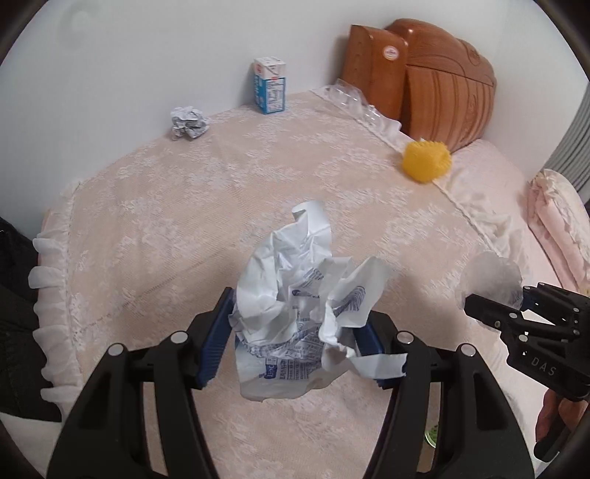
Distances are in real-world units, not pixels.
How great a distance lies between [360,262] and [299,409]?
16.1cm

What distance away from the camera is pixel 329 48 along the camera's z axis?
1.216 ft

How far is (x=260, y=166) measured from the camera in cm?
30.7

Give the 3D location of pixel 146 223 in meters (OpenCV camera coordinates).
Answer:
(-0.187, -0.021, 0.252)

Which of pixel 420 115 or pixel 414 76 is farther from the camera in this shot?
pixel 420 115

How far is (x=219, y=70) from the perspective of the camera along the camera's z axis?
1.024 feet

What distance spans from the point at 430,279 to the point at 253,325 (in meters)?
0.22

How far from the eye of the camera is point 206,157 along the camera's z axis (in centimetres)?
31.6

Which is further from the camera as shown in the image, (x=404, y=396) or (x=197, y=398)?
(x=197, y=398)

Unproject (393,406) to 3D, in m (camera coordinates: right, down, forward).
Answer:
(0.028, 0.046, 0.045)

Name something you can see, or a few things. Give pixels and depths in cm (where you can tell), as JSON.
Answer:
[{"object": "crumpled white printed paper wad", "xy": [305, 313], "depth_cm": 9.7}, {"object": "blue-and-white milk carton", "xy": [269, 90], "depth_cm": 34.0}, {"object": "smaller crumpled paper", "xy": [189, 122], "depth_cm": 31.4}, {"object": "lace-covered bed", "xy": [221, 206]}]

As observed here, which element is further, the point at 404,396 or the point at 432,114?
the point at 432,114

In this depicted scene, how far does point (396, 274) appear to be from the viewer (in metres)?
0.23

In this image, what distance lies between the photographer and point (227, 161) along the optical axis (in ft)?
1.02

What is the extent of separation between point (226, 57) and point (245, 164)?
8.86 inches

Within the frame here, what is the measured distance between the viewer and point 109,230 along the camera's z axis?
24.4cm

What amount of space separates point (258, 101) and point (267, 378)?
1.457ft

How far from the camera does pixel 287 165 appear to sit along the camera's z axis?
12.18 inches
